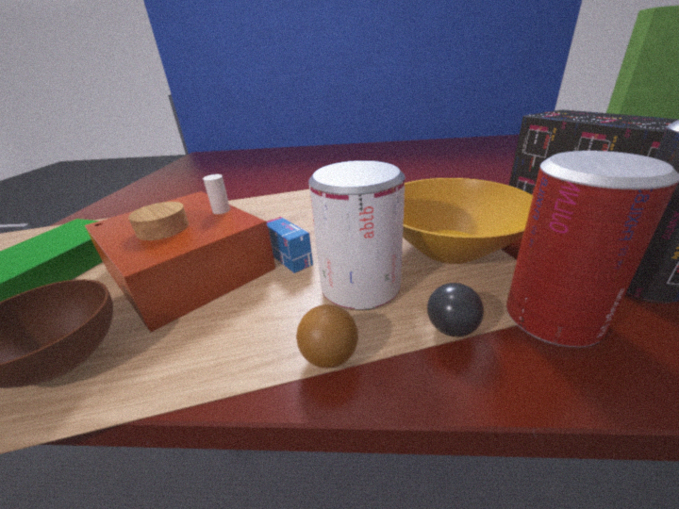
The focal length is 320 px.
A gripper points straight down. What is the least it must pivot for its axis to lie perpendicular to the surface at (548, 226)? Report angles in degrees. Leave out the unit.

90

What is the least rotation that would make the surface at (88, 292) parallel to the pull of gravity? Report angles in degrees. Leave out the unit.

13

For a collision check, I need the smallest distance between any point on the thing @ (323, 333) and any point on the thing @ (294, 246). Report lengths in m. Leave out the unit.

0.098

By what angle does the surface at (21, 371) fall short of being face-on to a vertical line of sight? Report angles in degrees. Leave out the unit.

78

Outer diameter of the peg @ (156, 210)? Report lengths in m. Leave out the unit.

0.047

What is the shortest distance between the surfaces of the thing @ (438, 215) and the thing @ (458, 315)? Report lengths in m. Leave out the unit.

0.039

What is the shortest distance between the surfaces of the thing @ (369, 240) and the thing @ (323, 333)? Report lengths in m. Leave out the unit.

0.029

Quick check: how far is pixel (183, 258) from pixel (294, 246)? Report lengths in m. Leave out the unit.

0.100

